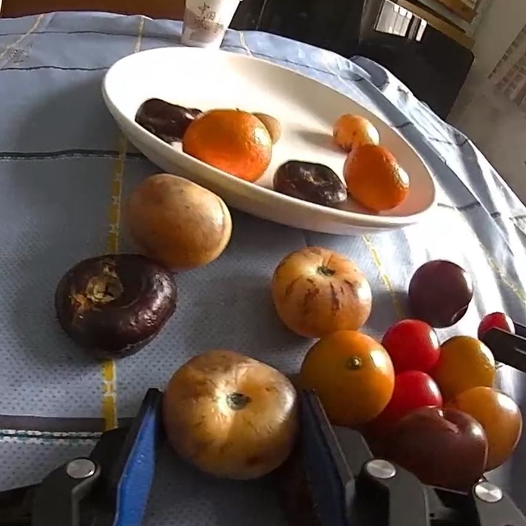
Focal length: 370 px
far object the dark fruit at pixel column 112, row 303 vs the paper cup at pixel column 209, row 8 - The paper cup
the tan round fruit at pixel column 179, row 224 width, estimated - 0.044 meters
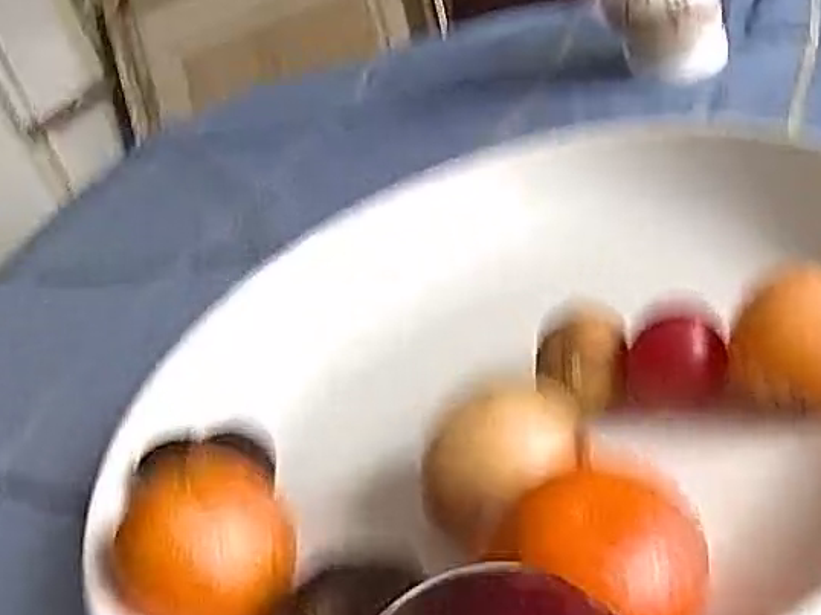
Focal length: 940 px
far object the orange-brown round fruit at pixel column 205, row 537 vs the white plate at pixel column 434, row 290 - The white plate
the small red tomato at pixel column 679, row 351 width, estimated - 0.026 meters
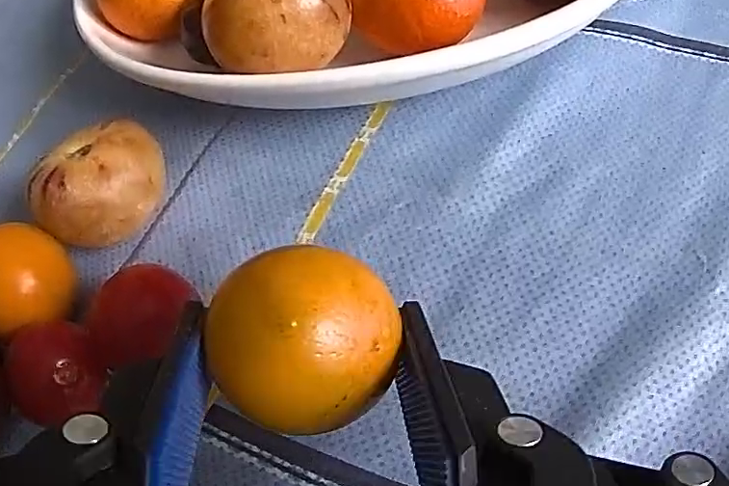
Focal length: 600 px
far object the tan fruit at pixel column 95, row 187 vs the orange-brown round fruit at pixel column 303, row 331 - The tan fruit
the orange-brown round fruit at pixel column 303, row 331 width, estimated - 0.036 meters
